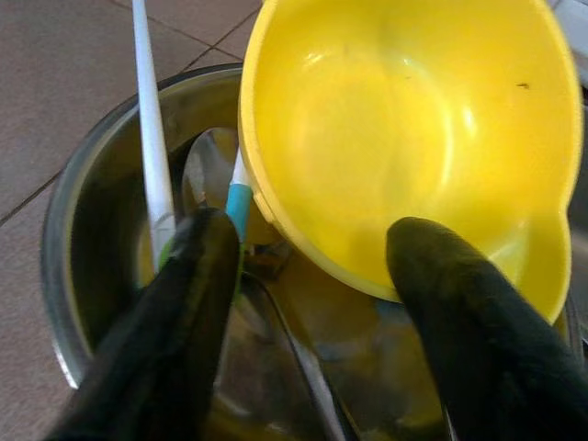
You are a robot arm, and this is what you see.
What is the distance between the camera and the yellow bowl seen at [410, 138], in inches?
6.2 in from the camera.
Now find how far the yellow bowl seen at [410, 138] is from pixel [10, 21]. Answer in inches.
Somewhere around 8.0 in.
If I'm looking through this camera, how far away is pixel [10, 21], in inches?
About 7.1 in.
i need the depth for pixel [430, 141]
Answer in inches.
Pixel [430, 141] sits about 6.3 in away.
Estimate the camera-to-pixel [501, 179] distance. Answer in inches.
The depth is 5.8 in.
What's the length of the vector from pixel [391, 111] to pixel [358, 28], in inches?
It's about 1.4 in.
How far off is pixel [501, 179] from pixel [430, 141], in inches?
Just about 1.3 in.
